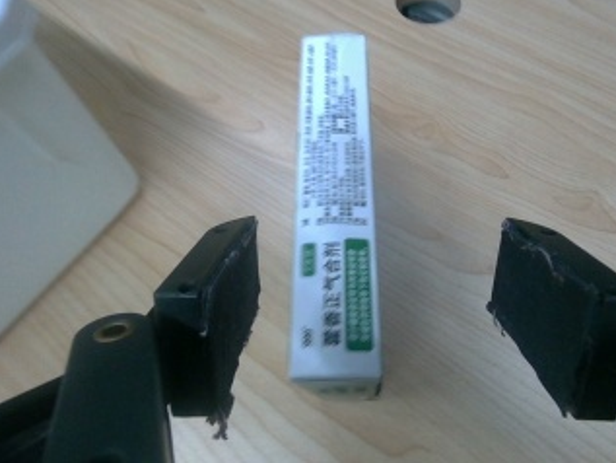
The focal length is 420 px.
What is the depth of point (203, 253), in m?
0.08
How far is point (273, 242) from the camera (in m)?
0.24
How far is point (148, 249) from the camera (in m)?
0.24
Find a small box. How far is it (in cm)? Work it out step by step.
Location: (335, 201)
Endpoints: (296, 214), (374, 214)
Apparent size = 374 − 296 = 78 px
Physical size ≈ 2.6 cm
Distance from the camera = focal length × physical size ÷ apparent size = 420 × 2.6 ÷ 78 = 14.0 cm
